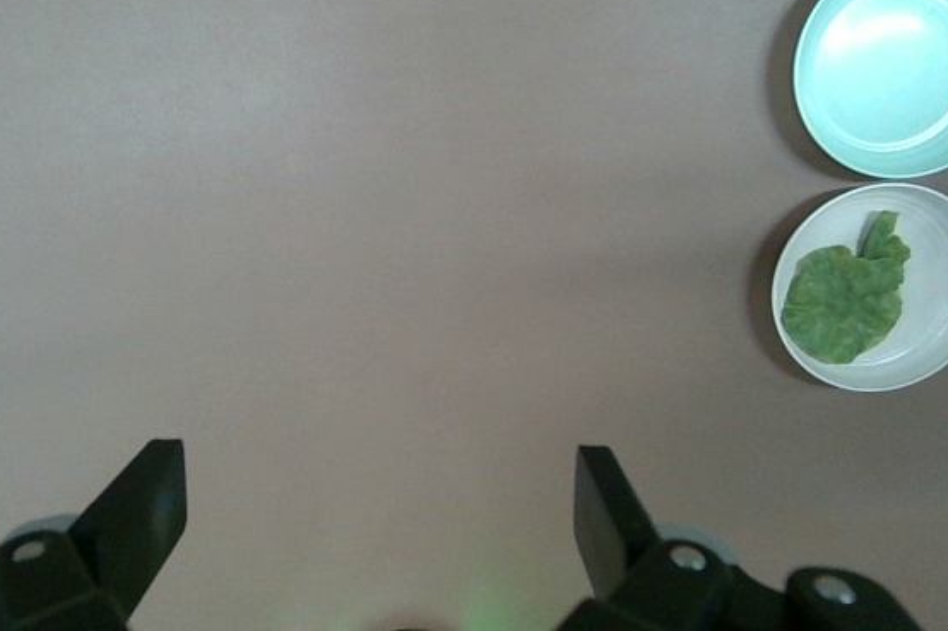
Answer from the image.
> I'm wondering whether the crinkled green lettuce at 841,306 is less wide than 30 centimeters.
yes
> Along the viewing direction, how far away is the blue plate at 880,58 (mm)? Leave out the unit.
586
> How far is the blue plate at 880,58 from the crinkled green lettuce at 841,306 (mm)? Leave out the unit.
229
